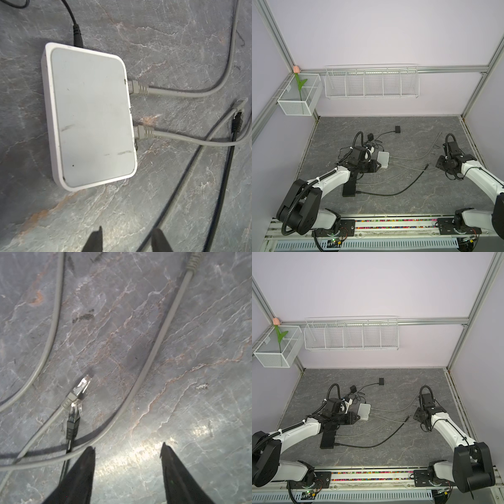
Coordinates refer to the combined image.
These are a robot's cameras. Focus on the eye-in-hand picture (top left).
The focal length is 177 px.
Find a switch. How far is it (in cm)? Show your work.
Position in the image: (92, 114)
Edges: (82, 48), (96, 185)
Size in the image = sqrt((96 - 82)^2 + (185 - 48)^2) = 138 px
Actual size ≈ 10.3 cm
Depth = focal length * actual size / size in the image = 177 * 10.3 / 138 = 13.2 cm
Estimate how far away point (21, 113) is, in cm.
13.5
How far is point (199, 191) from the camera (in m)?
0.243
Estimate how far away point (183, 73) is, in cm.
24.9
